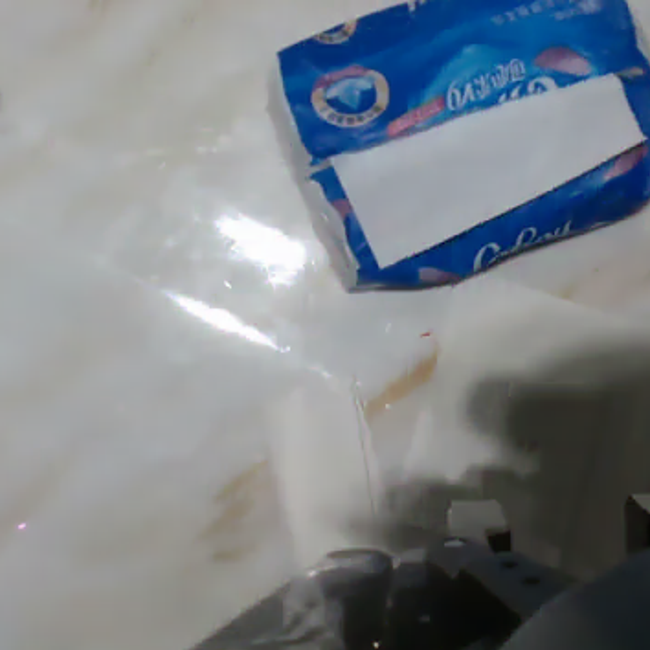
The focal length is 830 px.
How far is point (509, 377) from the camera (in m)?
0.382
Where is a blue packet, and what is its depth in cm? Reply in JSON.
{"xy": [434, 61], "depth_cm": 33.1}
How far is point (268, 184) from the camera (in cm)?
37.0
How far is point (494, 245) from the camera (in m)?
0.338
